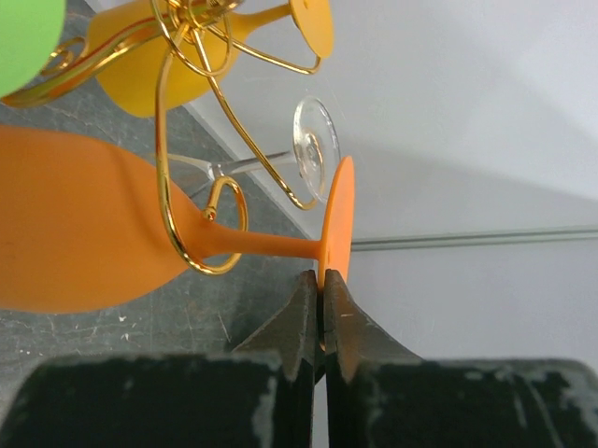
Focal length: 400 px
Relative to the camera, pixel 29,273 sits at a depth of 14.5 cm.
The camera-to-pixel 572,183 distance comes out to 78.6 cm.
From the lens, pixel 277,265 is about 94.1 cm away.
